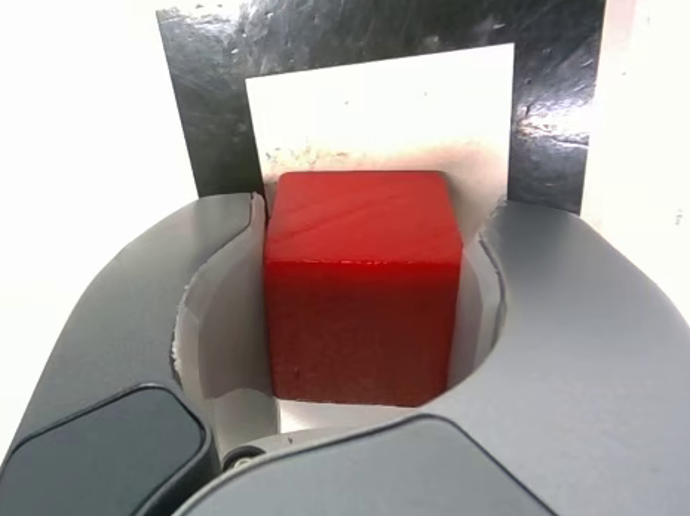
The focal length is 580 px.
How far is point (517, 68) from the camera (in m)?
0.13
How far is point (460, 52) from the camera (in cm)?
13.0
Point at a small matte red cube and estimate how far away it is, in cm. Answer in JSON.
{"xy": [364, 243], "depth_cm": 11.5}
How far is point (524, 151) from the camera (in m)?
0.14
